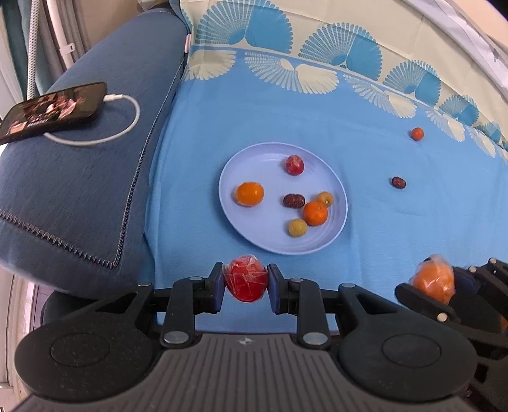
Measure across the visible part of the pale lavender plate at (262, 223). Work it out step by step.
Physical span ≈ 19.5 cm
Edges: (223, 168), (342, 228)
Apparent span = √((342 − 223)² + (228 − 168)²) = 133 px
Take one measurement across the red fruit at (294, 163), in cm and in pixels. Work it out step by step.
Physical span ≈ 3.3 cm
Edges: (294, 155), (294, 175)
Apparent span = 175 − 155 = 20 px
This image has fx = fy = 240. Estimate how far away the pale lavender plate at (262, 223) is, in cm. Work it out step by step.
Depth = focal length × physical span ÷ apparent span = 240 × 19.5 ÷ 133 = 35.2 cm
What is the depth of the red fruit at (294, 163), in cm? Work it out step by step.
Depth = focal length × physical span ÷ apparent span = 240 × 3.3 ÷ 20 = 39.6 cm
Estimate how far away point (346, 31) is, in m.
0.47
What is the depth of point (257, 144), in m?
0.37
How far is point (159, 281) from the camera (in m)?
0.26
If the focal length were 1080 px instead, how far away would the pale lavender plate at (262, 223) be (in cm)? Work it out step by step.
Depth = focal length × physical span ÷ apparent span = 1080 × 19.5 ÷ 133 = 158.3 cm
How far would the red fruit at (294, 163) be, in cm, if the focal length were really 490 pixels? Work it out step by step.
Depth = focal length × physical span ÷ apparent span = 490 × 3.3 ÷ 20 = 80.8 cm
